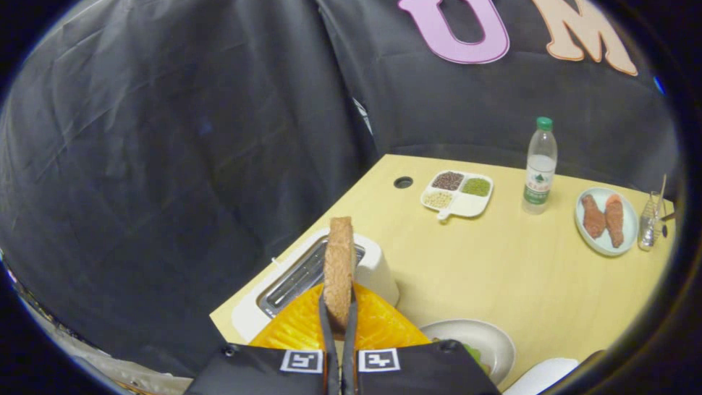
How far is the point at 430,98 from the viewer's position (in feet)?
2.088

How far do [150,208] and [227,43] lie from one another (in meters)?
0.610

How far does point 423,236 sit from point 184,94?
2.456 ft

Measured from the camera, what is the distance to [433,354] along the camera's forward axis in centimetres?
6.3

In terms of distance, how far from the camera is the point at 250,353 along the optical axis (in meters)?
0.061

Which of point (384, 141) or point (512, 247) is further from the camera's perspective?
point (384, 141)

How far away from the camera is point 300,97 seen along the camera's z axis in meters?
0.693

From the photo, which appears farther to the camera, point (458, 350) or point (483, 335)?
point (483, 335)

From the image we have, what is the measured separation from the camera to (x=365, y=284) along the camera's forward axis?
0.822 feet

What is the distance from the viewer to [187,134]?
20.78 inches

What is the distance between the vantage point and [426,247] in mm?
446

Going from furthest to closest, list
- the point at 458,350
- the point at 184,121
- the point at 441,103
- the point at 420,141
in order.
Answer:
the point at 420,141
the point at 441,103
the point at 184,121
the point at 458,350

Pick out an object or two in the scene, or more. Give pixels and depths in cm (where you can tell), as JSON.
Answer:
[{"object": "light wooden table", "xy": [522, 272], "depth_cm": 31.7}, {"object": "leafy greens", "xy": [472, 351]}, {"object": "white two-slot toaster", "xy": [313, 275], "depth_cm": 27.8}]

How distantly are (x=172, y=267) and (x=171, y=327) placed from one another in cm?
33.2

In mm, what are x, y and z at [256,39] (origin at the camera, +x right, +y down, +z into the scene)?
(-292, -573, 541)

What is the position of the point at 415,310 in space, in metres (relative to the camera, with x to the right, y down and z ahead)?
(0.107, 0.215, 0.341)

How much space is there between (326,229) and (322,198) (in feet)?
1.707

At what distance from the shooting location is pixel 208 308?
0.655 m
